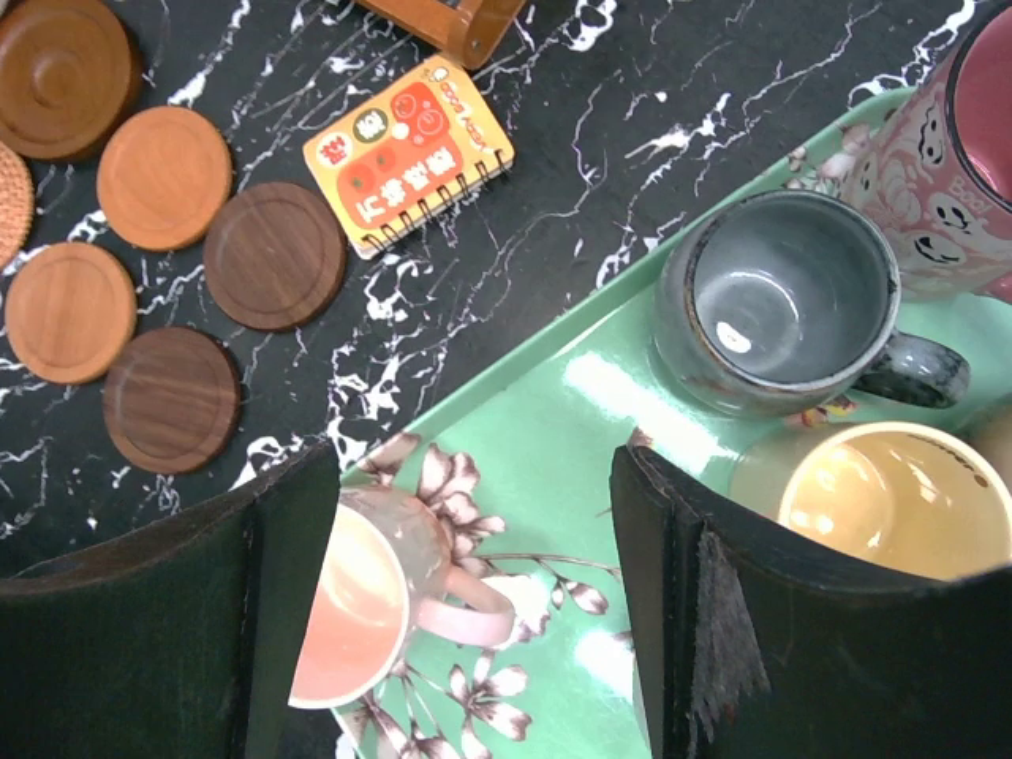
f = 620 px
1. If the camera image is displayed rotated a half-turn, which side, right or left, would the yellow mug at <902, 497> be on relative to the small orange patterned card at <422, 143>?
left
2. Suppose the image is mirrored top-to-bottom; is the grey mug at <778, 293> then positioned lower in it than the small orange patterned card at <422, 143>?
no
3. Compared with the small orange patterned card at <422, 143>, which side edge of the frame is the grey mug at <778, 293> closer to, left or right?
right
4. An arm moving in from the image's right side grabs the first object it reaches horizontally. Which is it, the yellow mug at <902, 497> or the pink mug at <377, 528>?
the yellow mug
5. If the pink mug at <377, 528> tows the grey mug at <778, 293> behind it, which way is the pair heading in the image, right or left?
left
